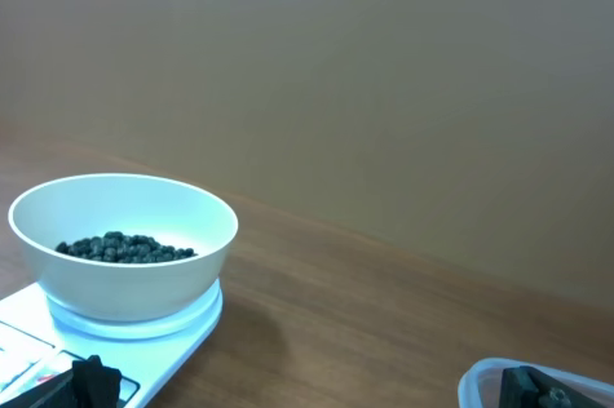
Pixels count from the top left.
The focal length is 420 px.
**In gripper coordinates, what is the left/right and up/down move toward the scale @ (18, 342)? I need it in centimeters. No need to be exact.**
left by 21 cm, down by 12 cm

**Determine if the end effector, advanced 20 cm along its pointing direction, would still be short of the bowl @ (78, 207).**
yes

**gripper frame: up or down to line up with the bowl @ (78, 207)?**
down

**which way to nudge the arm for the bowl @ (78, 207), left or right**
left

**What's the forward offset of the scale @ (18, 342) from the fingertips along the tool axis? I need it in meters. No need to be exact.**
about 0.16 m

